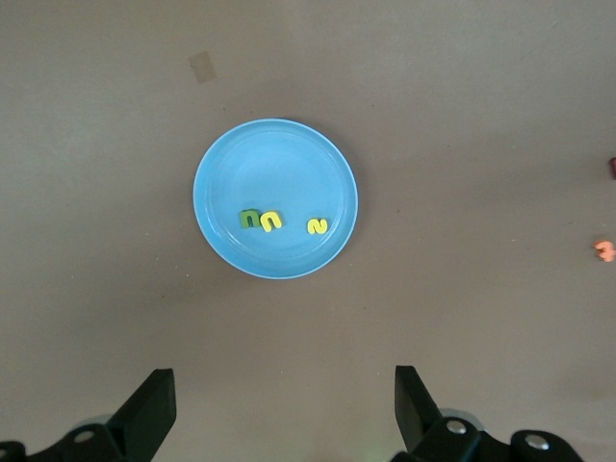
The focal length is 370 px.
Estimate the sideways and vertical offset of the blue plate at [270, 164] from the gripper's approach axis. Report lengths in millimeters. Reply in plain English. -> The alignment correction needed for the blue plate at [270, 164] in the gripper's own frame is 39 millimeters left and 122 millimeters up.
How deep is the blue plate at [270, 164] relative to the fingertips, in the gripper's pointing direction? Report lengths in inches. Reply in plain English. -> The gripper's remaining advance to be level with the blue plate at [270, 164] is 11.8 inches.
